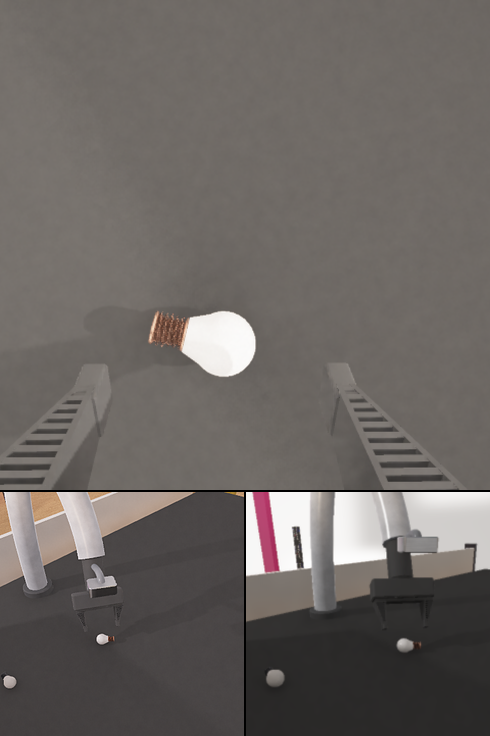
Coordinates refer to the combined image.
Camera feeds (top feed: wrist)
Q: I wonder if point 312,104 is further away from the camera than the bulb seen at 209,340. (yes/no)
A: yes
Q: At what distance from the camera does point 439,312 appear?
A: 0.192 m
Q: how far between the bulb seen at 209,340 and point 155,351
A: 0.034 m
Q: I'd like the distance from the camera to point 8,311.
A: 0.171 m
Q: What's the distance from my viewpoint to point 422,269?
A: 0.192 m
